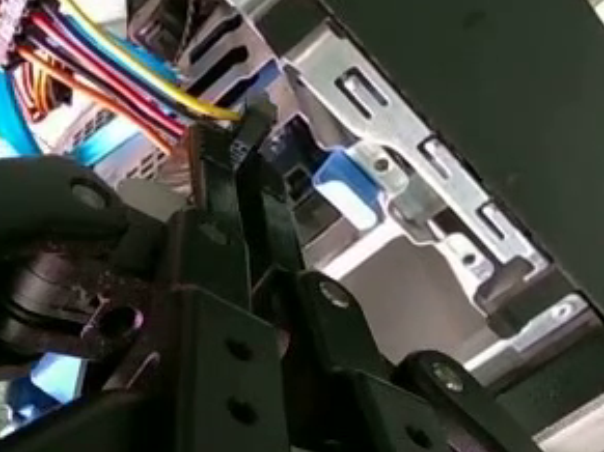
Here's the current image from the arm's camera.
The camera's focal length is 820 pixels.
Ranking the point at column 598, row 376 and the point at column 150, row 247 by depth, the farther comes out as the point at column 598, row 376.
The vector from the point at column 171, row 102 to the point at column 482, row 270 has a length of 9 cm.
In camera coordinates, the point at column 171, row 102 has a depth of 16 cm.
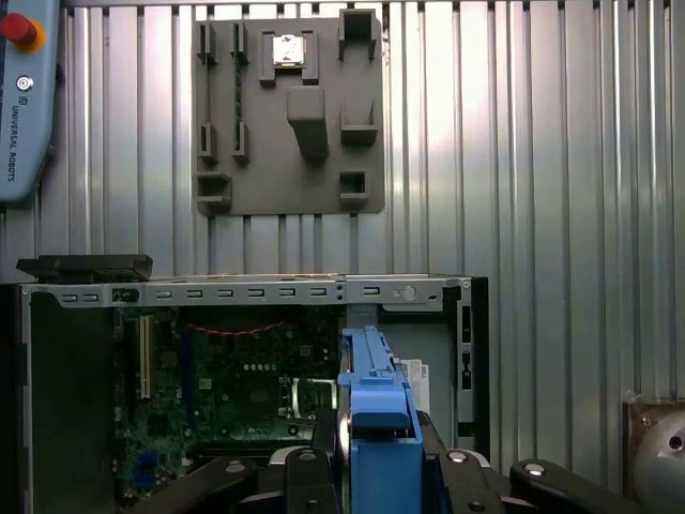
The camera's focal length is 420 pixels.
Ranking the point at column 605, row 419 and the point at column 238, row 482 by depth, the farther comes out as the point at column 605, row 419.
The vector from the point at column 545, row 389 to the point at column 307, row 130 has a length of 37 cm.
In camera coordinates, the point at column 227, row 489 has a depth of 10 cm.
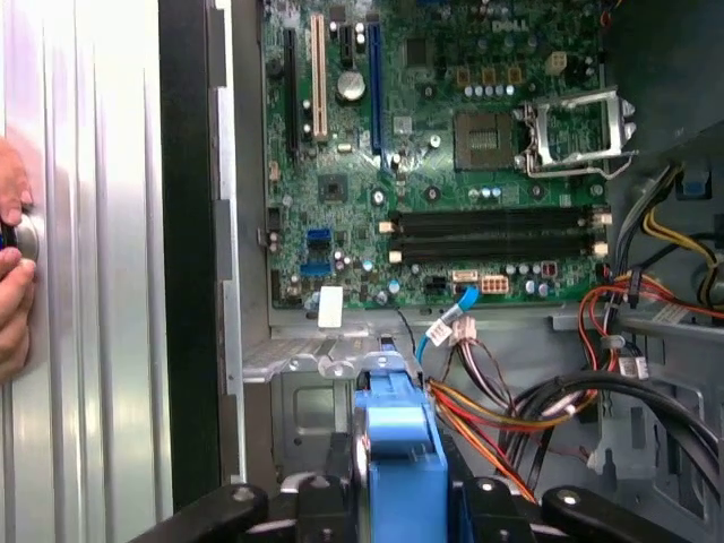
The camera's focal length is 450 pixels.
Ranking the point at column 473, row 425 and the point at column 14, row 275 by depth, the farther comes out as the point at column 14, row 275.
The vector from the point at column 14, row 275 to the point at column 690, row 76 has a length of 46 cm.
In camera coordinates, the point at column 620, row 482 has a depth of 32 cm.
